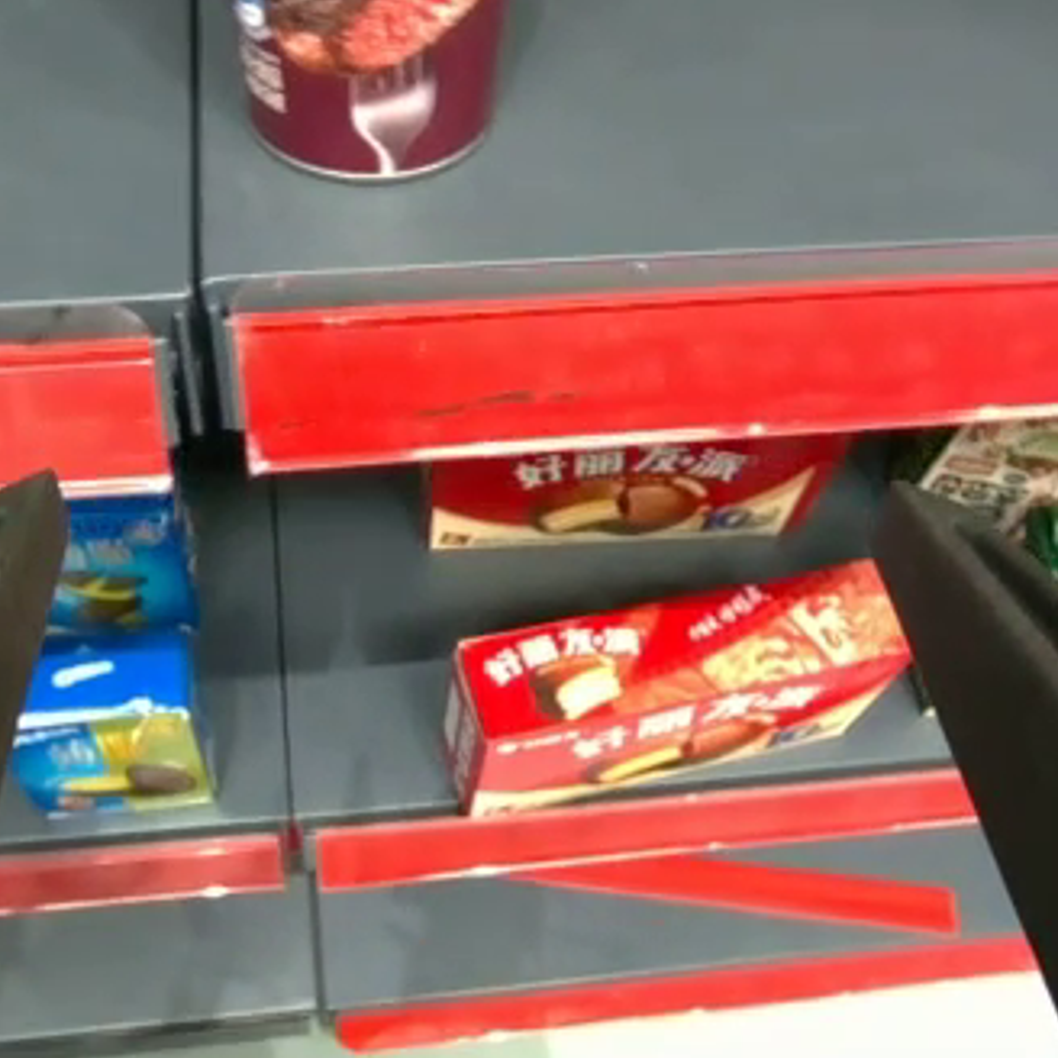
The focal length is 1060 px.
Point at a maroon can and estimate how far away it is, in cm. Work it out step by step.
Location: (366, 33)
Opposite edges: (246, 72), (495, 72)
Apparent size = 495 - 246 = 249 px
Physical size: about 5.8 cm
Depth = focal length * physical size / apparent size = 1060 * 5.8 / 249 = 24.7 cm
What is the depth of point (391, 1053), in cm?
84.7
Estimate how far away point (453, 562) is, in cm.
61.4
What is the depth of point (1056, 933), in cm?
9.1
